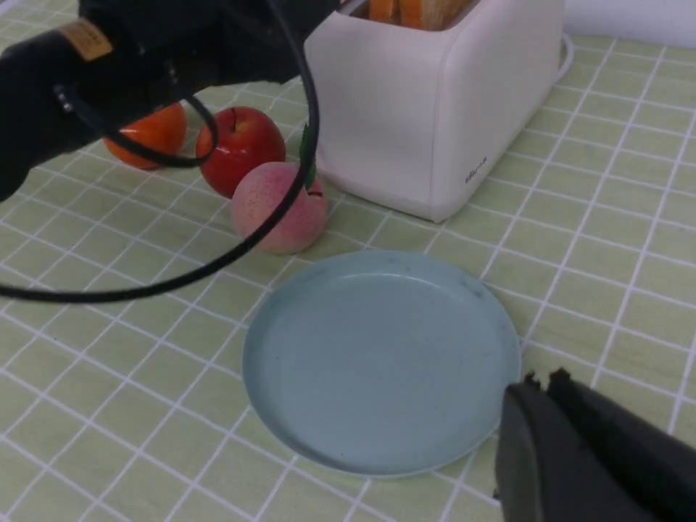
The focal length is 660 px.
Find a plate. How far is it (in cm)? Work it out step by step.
Position in the image: (383, 345)
Edges: (243, 363), (520, 363)
Size in pixels = 520 − 243 = 277 px
Physical size ≈ 18.9 cm
Distance from the camera = focal length × physical size ÷ size in pixels = 660 × 18.9 ÷ 277 = 45.0 cm
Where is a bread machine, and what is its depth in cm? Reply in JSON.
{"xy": [432, 95], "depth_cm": 44.6}
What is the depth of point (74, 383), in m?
0.49
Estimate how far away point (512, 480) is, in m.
0.09
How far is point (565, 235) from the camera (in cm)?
51.9
